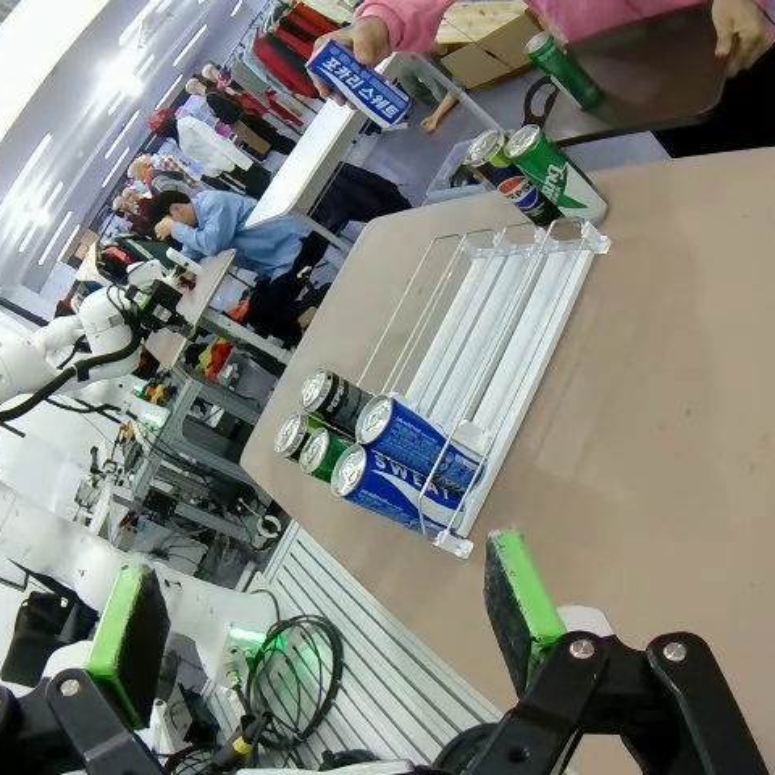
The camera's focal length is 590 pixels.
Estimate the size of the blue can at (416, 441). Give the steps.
Real size ≈ 13.0 cm
Edges: (362, 413), (474, 471)
Size in the image = √((474 - 362)² + (471 - 413)²) = 126 px
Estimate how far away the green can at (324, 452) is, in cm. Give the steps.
Real size ≈ 5.0 cm
Edges: (312, 475), (335, 433)
Size in the image = √((335 - 312)² + (475 - 433)²) = 48 px
Distance from the camera = focal length × real size / size in the image = 590 × 5.0 / 48 = 61.5 cm
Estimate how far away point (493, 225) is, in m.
0.819
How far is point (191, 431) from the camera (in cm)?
305.9
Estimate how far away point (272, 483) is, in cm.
101.8
